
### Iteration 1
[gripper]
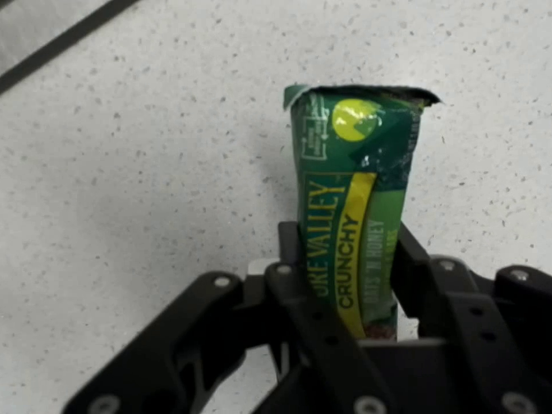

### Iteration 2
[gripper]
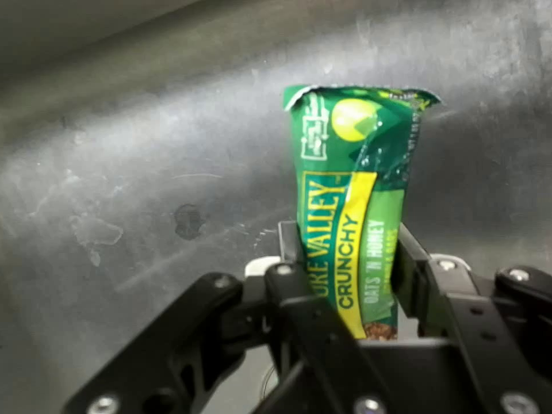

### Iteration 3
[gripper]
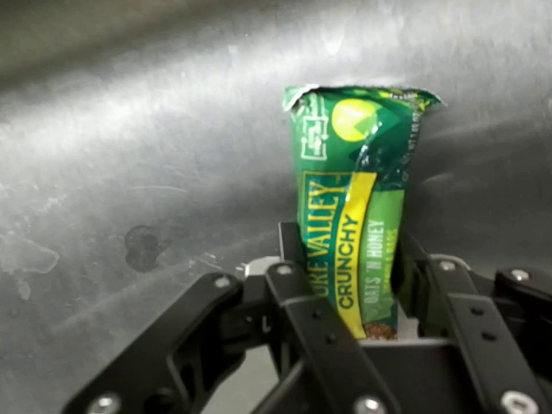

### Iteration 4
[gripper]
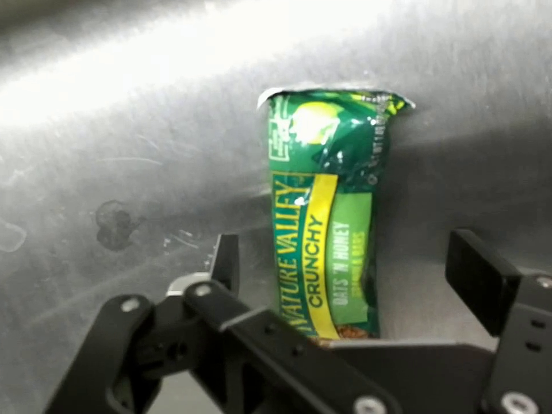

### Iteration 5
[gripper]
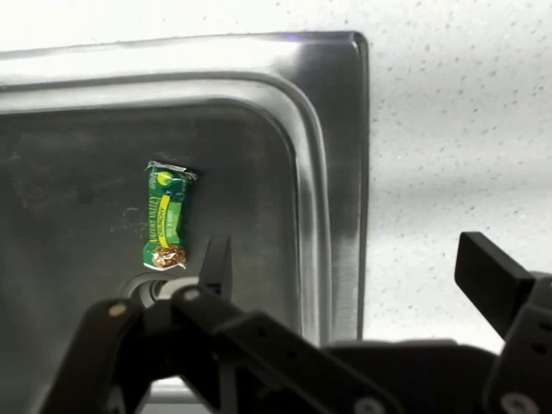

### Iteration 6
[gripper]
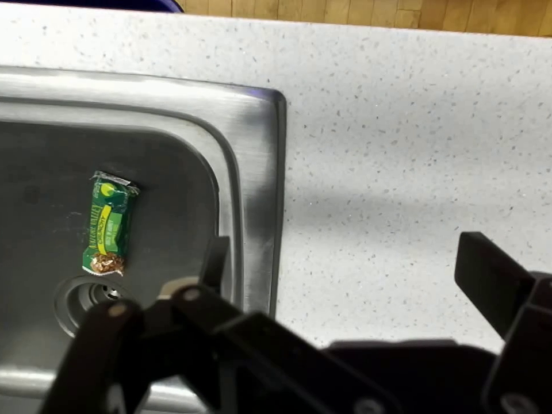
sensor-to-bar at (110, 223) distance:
17.7 inches
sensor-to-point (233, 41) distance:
10.6 inches
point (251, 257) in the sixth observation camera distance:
13.2 inches
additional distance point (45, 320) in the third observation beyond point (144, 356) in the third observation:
5.1 inches
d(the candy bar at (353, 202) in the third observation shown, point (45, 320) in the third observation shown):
7.1 inches
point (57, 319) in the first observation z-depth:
9.6 inches
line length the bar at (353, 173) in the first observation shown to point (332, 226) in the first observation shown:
0.8 inches
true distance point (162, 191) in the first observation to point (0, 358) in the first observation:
5.8 inches
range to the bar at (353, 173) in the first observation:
5.3 inches
